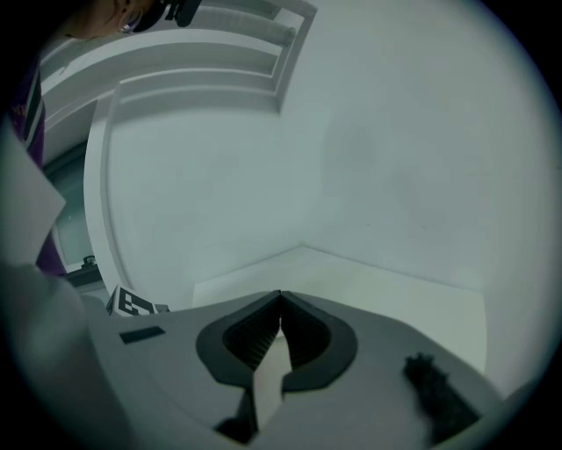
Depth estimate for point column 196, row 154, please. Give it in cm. 49.5 cm
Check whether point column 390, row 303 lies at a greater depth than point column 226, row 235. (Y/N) N
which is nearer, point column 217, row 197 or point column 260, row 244 Point column 217, row 197
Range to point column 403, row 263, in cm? 33.2 cm
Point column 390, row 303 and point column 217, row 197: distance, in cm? 72.4 cm
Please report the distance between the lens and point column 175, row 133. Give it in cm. 43.3 cm
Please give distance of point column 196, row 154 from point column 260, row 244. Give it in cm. 53.2 cm
